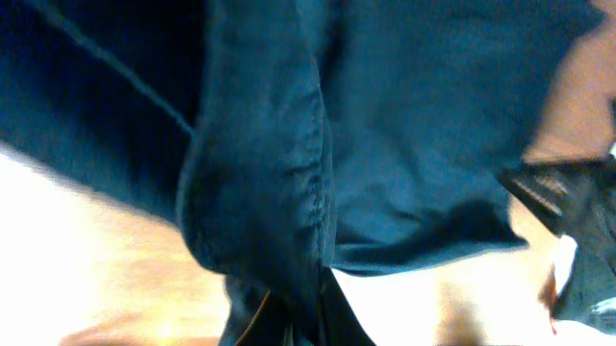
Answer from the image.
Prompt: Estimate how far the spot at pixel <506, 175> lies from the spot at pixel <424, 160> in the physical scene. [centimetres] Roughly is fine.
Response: 9 cm

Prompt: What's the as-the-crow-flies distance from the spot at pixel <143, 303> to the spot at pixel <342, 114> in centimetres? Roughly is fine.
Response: 26 cm

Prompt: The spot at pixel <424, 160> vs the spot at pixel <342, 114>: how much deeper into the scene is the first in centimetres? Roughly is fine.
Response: 4 cm

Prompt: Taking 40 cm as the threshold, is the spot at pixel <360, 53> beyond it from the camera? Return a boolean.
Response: False

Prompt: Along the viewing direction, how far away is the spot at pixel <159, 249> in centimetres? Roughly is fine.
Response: 28 cm

